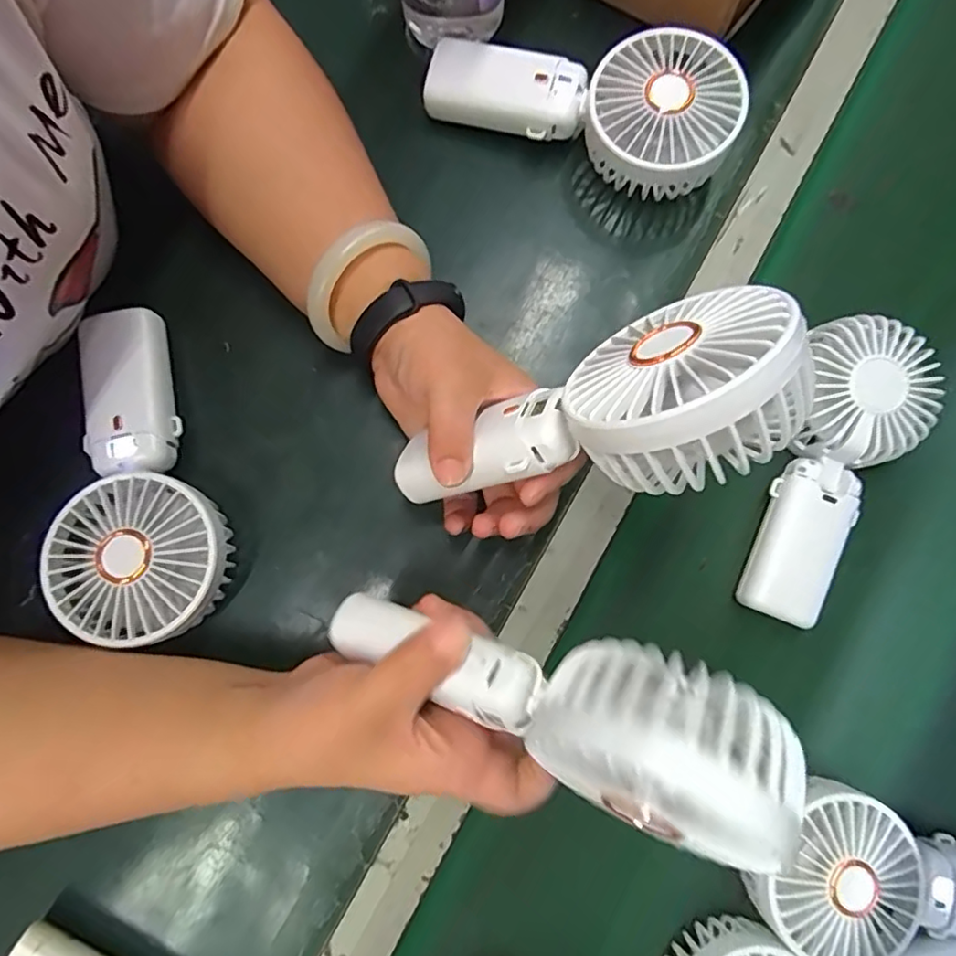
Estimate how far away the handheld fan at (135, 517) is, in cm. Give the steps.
Edges: (156, 313), (100, 646)
Physical size ≈ 18.7 cm
Size in the image = √((156 - 100)² + (646 - 313)²) = 338 px
Focal length ≈ 600 px
Distance from the camera = focal length · physical size / size in the image = 600 · 18.7 / 338 = 33.2 cm
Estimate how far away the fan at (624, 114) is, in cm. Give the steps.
Edges: (441, 39), (729, 149)
Physical size ≈ 18.6 cm
Size in the image = √((729 - 441)² + (149 - 39)²) = 308 px
Distance from the camera = focal length · physical size / size in the image = 600 · 18.6 / 308 = 36.2 cm
